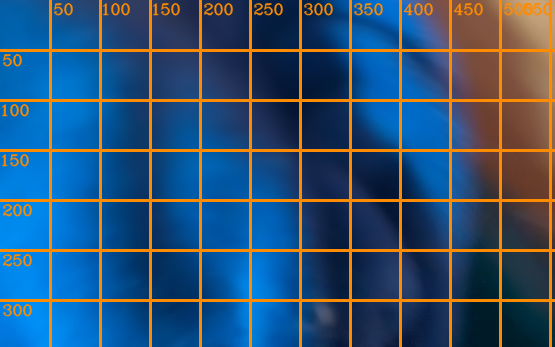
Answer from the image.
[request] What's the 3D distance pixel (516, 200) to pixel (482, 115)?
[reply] 2.3 centimetres
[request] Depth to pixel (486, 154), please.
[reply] 9.9 centimetres
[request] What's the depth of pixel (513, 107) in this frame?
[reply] 9.6 centimetres
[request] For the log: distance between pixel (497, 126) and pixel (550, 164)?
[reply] 1.6 centimetres
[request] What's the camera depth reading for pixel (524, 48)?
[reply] 9.4 centimetres
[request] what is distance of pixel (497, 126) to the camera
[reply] 9.7 centimetres
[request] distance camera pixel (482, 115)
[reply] 9.7 centimetres
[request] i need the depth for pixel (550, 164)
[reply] 9.6 centimetres
